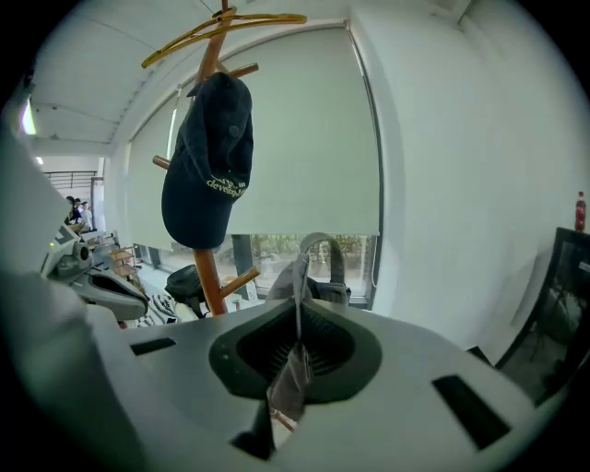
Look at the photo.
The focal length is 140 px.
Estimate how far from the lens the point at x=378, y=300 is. It's about 69.0 cm away.
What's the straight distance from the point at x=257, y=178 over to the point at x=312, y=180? Looks like 33.4 cm.
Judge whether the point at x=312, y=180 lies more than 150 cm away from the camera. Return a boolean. false
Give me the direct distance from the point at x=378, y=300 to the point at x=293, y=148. About 99.6 cm apart.
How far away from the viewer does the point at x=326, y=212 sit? Estimated at 72.8 cm.
